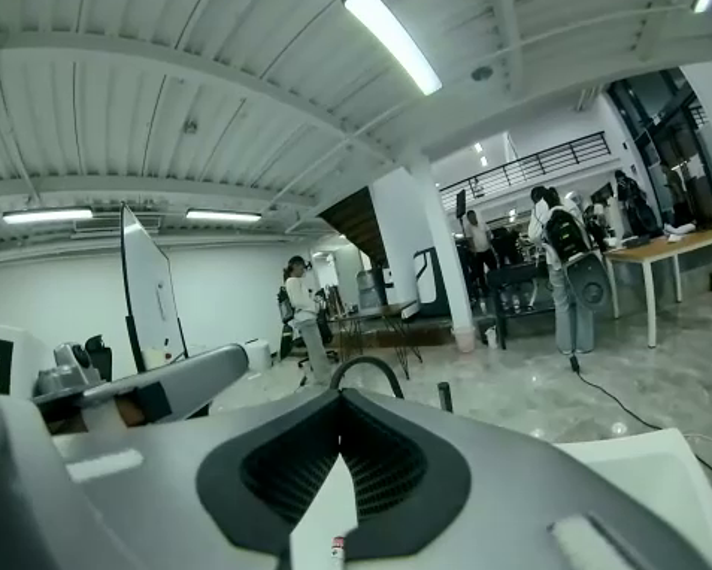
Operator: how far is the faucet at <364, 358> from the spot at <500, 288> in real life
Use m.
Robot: roughly 2.39 metres
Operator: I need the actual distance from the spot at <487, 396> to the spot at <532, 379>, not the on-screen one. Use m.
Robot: roughly 0.41 metres
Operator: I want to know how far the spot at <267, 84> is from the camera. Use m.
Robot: roughly 1.41 metres
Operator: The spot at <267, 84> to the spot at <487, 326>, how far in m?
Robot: roughly 3.33 metres
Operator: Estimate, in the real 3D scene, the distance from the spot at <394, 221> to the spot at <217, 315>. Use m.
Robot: roughly 3.59 metres
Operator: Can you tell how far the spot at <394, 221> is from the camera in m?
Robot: roughly 3.58 metres
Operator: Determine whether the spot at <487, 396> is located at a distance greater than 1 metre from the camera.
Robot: yep
